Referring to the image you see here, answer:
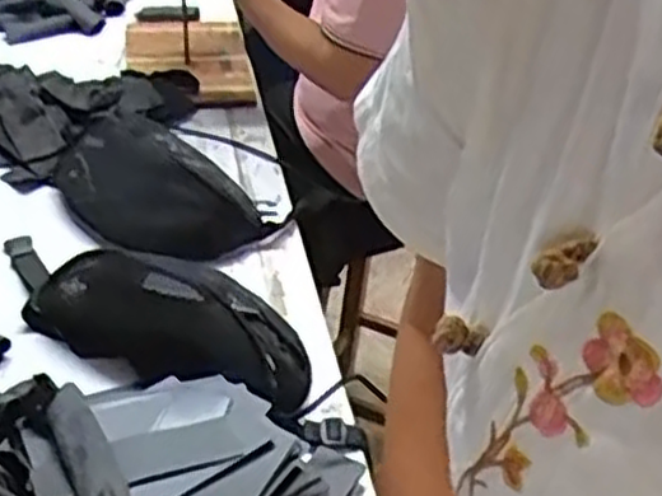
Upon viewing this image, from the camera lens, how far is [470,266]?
0.350 metres

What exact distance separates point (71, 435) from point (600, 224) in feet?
1.658

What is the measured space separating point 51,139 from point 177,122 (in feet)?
0.538

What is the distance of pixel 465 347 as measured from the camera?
315 mm

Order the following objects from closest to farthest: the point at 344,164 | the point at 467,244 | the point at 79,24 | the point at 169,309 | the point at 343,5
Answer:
the point at 467,244, the point at 169,309, the point at 343,5, the point at 344,164, the point at 79,24

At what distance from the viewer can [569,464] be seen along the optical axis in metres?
0.278

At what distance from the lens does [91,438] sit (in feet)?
2.217

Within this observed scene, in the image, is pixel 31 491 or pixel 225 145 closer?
pixel 31 491

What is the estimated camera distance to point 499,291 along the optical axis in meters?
0.309

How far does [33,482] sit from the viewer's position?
0.671m

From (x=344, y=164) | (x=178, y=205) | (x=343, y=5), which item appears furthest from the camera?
(x=344, y=164)

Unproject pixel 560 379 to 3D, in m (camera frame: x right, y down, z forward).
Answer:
(0.069, 0.040, 0.283)

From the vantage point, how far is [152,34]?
1.465m

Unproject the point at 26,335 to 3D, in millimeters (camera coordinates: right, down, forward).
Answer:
(-304, 87, 918)

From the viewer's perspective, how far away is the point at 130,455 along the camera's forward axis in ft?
2.208

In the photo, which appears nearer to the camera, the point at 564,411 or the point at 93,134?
the point at 564,411

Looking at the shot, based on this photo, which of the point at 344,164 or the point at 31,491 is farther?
the point at 344,164

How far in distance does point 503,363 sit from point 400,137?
0.133 meters

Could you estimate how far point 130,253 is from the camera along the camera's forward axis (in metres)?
0.917

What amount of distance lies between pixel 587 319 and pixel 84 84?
3.587 ft

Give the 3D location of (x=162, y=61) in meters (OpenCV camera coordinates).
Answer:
(-0.251, -0.278, 1.378)

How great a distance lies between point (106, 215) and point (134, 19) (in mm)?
628

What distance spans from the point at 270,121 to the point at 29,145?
0.325 metres
